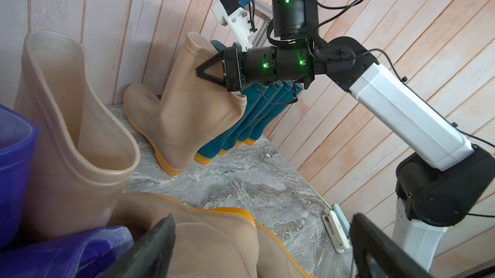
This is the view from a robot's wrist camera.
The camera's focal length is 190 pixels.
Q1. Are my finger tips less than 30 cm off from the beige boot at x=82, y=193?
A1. yes

